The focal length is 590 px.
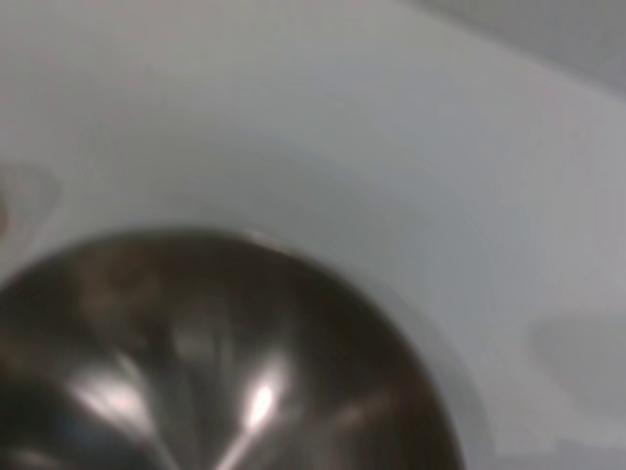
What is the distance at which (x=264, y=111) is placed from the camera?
32.1cm

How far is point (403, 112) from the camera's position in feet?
1.06

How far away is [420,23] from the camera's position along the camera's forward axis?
13.66 inches

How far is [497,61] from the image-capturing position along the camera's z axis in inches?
13.31

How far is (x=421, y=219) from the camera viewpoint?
0.30 meters

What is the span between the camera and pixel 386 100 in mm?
326

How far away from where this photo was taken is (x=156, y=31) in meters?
0.34

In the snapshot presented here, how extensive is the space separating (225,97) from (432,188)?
0.12m

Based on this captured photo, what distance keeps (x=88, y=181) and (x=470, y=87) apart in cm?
21.0

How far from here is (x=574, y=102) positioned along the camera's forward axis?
1.077ft

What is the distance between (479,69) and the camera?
1.101 ft

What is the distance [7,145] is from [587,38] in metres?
0.31

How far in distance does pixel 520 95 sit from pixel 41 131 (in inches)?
10.15

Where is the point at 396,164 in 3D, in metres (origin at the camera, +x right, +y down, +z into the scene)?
(0.040, -0.038, 0.310)

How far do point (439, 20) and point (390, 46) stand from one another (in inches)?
1.38

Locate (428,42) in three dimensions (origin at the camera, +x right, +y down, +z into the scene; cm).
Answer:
(6.3, -11.1, 34.2)

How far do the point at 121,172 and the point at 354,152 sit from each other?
0.12 metres

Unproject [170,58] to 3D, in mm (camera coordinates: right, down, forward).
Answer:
(-83, -100, 334)
